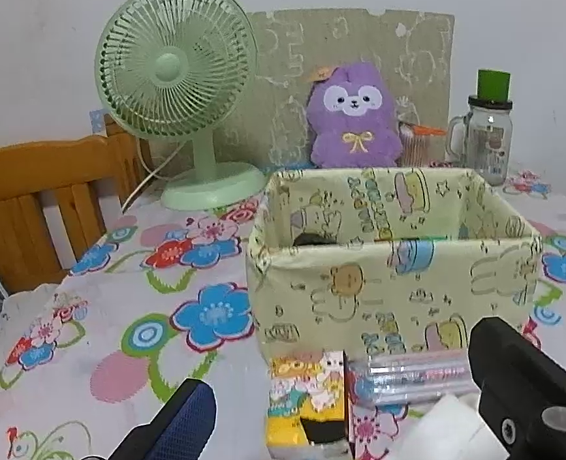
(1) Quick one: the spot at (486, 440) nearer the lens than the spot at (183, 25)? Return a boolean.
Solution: True
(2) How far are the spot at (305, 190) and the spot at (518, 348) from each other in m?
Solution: They're about 0.309 metres apart.
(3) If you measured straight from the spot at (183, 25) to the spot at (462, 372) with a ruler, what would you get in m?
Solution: Straight line: 0.469 metres.
